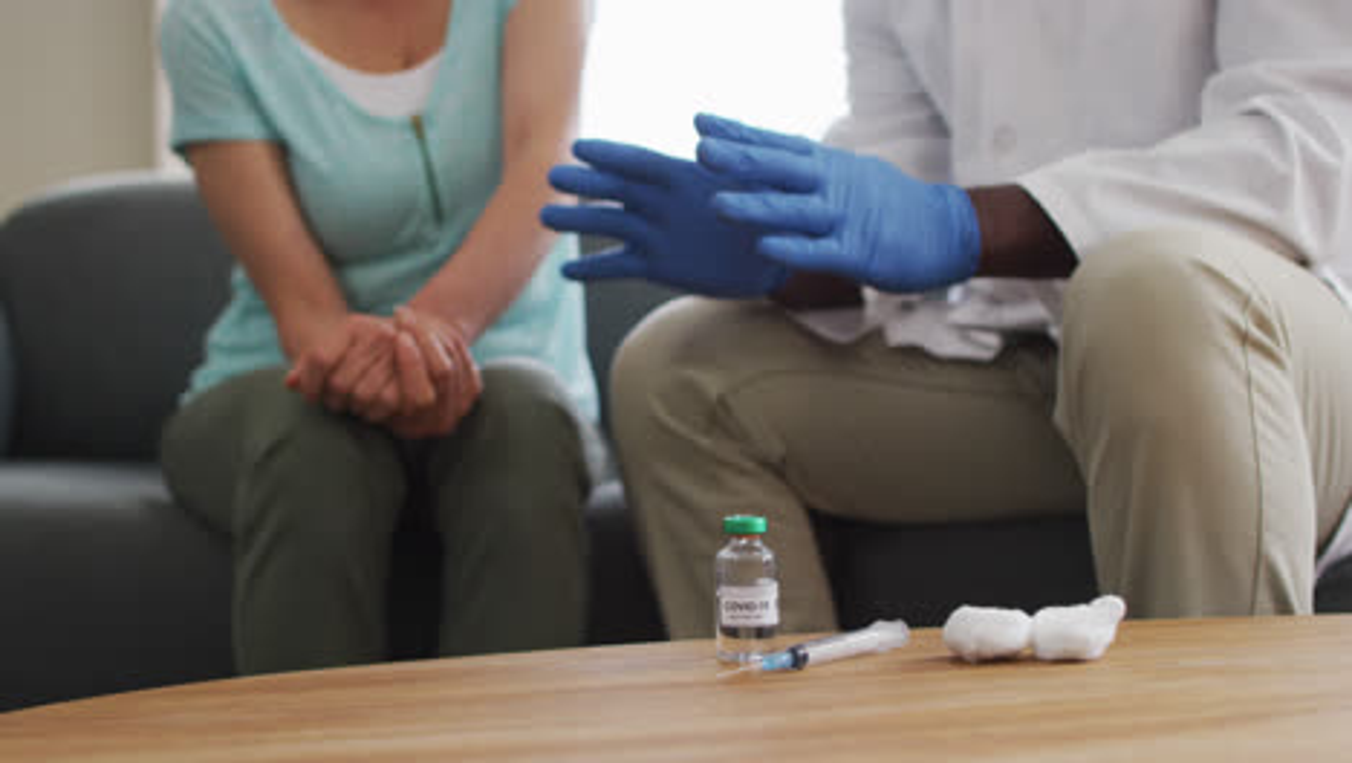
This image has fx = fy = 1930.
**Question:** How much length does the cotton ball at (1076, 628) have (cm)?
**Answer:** approx. 3.9 cm

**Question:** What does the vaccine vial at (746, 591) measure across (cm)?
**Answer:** approx. 2.5 cm

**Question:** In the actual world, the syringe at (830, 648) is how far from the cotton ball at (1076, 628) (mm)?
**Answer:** approx. 100 mm

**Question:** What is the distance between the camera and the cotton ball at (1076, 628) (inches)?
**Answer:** approx. 30.1 in

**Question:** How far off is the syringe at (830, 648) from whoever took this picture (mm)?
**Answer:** approx. 794 mm

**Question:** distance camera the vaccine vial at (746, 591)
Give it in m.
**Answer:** approx. 0.809 m

